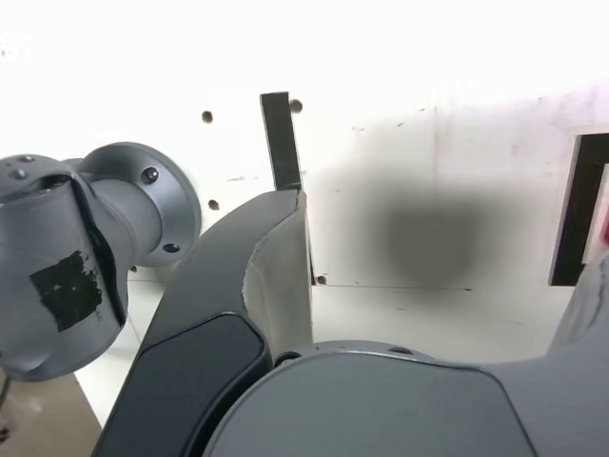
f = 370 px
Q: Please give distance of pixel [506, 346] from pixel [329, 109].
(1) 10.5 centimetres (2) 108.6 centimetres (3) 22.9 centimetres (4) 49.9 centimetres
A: (3)
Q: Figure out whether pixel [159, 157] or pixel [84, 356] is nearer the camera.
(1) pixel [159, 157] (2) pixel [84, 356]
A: (2)
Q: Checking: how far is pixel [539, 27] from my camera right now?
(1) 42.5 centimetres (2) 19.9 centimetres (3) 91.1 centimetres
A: (2)
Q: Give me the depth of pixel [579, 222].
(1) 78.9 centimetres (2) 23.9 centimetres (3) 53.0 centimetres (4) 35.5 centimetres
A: (2)
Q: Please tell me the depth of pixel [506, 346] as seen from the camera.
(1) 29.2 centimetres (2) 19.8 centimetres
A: (1)
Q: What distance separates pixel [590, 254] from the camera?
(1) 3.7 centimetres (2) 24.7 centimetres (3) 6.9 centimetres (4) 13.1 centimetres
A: (2)
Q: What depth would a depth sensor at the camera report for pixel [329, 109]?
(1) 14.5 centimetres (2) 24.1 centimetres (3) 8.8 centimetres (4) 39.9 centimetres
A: (2)
